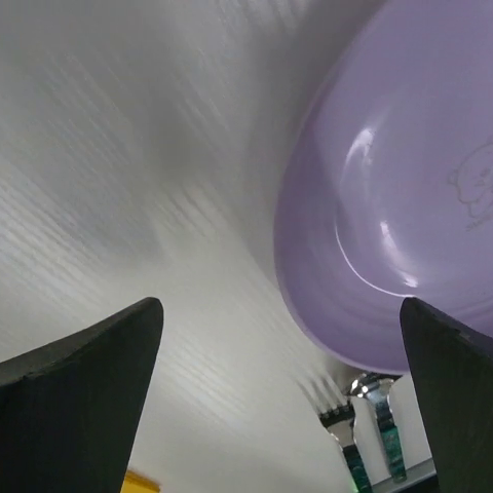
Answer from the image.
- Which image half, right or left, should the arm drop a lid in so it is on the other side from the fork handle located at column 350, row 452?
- Left.
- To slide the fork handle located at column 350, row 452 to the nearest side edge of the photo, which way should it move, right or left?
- Right.
